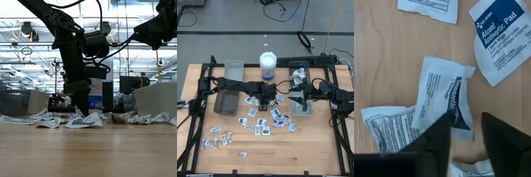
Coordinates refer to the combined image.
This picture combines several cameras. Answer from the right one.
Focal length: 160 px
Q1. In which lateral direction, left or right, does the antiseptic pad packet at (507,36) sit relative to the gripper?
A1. Right.

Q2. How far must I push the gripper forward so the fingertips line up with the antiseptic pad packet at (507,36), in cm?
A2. Roughly 1.0 centimetres.

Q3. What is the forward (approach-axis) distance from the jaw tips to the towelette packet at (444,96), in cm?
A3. Roughly 0.7 centimetres.

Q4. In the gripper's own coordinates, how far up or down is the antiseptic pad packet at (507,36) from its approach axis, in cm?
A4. 5.3 centimetres up.

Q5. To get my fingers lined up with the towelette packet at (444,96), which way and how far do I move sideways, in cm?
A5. 1.4 centimetres left.

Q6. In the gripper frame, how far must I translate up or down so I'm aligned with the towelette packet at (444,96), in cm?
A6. 1.3 centimetres up.

